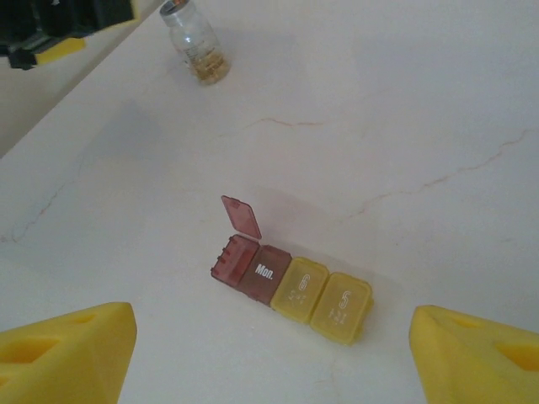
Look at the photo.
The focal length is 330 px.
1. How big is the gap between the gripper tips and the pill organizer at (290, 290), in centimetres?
13.0 cm from the fingertips.
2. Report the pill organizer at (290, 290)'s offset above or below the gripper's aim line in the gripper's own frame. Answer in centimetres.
Go 8.0 cm down.
